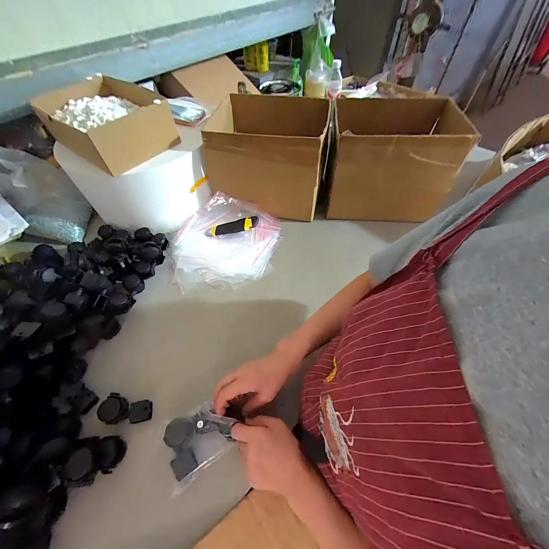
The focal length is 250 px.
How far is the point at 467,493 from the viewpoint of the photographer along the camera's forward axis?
15.0 cm

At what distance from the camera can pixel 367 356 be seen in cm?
24.2

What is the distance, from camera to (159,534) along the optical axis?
366 millimetres

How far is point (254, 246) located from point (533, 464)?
0.602m

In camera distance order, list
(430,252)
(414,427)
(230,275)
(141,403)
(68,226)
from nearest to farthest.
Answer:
(414,427)
(430,252)
(141,403)
(230,275)
(68,226)

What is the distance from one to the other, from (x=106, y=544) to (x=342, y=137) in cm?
85.6

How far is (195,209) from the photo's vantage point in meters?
0.739

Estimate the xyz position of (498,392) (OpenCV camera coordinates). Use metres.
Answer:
(0.141, 0.074, 0.155)

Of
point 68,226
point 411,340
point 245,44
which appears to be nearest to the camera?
point 411,340

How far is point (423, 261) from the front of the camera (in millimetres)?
253

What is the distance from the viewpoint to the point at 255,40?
1056 millimetres

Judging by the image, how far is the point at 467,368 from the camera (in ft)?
0.573

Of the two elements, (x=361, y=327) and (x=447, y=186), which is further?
(x=447, y=186)

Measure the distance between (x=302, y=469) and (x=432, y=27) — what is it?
207.4 centimetres

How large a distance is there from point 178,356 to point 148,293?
21.1 cm

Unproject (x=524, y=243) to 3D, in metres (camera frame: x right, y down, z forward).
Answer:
(0.187, -0.024, 0.184)

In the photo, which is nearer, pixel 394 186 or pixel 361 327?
pixel 361 327

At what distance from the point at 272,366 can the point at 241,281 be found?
0.261 metres

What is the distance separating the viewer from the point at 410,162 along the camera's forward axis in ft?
2.023

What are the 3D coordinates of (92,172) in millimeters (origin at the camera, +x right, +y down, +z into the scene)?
(-452, -253, 610)

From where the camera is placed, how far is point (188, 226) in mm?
743

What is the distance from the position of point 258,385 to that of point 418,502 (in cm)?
27.9
